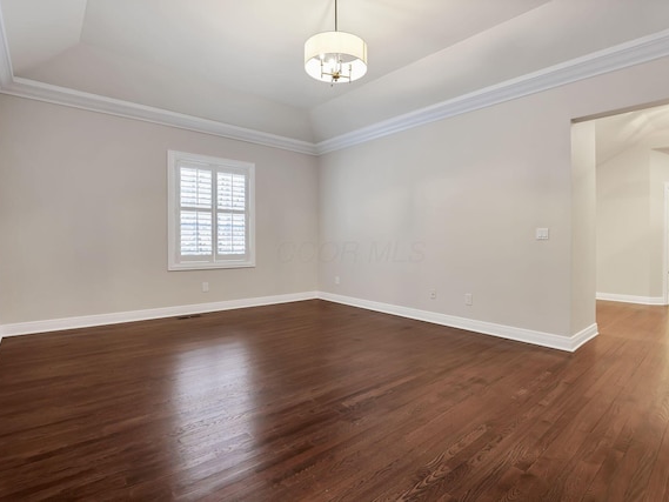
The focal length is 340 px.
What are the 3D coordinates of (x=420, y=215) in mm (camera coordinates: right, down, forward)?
(1195, -487, 4698)

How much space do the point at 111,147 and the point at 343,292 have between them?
395cm

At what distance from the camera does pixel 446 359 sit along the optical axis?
3.15 m

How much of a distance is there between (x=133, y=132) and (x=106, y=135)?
1.02 feet

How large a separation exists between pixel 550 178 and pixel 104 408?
4.26 m

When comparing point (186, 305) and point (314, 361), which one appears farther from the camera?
point (186, 305)

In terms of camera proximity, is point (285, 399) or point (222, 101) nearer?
point (285, 399)

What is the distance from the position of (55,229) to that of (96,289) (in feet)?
2.74

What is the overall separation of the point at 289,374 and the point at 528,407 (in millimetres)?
1772

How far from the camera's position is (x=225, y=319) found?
4.88 metres

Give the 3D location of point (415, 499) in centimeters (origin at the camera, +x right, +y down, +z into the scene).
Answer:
(35, 106, 145)

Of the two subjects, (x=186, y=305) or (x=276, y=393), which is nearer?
(x=276, y=393)

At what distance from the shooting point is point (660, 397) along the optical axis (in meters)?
2.30

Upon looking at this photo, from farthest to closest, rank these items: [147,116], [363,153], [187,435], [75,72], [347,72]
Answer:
[363,153], [147,116], [75,72], [347,72], [187,435]

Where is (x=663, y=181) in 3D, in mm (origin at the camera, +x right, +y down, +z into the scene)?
(5701, -1199, 5671)

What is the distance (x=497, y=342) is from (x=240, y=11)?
4117 mm

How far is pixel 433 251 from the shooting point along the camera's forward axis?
4543mm

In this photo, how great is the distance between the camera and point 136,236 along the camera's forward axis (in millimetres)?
4730

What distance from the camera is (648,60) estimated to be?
9.12 feet

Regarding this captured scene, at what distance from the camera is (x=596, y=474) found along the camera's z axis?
1567 millimetres

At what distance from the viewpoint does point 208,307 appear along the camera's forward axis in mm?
5336

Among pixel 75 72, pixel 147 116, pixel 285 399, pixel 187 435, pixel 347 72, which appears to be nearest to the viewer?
pixel 187 435

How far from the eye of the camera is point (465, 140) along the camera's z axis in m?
4.15
